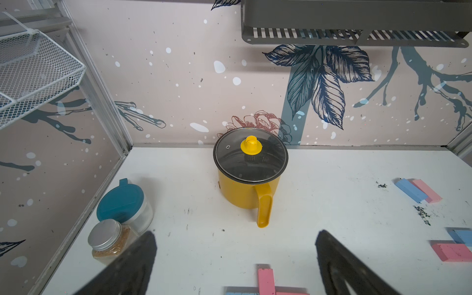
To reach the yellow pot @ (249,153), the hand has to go right.
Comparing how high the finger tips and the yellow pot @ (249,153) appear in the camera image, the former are lower.
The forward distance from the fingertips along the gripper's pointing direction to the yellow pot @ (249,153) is 0.254 metres.
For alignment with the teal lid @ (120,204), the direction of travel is left.
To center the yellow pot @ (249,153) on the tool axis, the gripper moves 0.033 metres right and 0.092 metres down.
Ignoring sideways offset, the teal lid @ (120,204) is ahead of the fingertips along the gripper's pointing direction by 0.184 metres.
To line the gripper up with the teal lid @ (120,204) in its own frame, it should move 0.231 metres left and 0.164 metres down.
